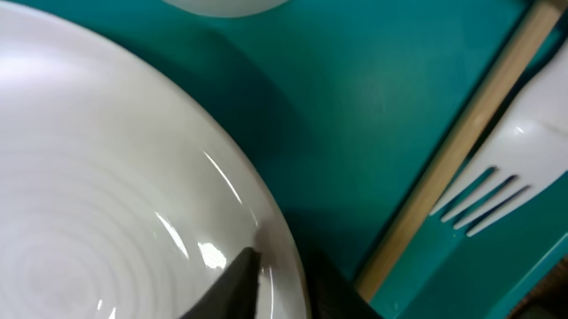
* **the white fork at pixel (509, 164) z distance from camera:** 8.1cm
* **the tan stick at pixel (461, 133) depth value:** 8.5cm
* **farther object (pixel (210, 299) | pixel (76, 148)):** pixel (76, 148)
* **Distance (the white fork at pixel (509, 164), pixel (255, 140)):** 7.5cm
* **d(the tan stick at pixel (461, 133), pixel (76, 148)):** 11.8cm
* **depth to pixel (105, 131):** 8.7cm
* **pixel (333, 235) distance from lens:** 9.9cm
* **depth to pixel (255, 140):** 9.3cm
